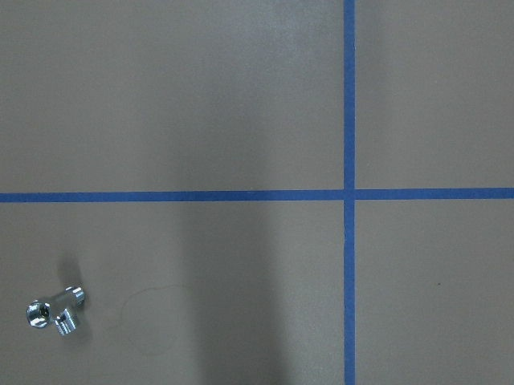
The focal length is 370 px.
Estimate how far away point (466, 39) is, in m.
0.34
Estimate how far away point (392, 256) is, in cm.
34.9
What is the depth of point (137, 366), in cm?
37.9
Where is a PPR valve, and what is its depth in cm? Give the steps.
Location: (58, 309)
Opposite edges: (52, 296), (66, 334)
Apparent size = √((66 - 52)² + (334 - 296)²) = 40 px
Physical size ≈ 4.0 cm
Depth = focal length × physical size / apparent size = 370 × 4.0 / 40 = 37.0 cm
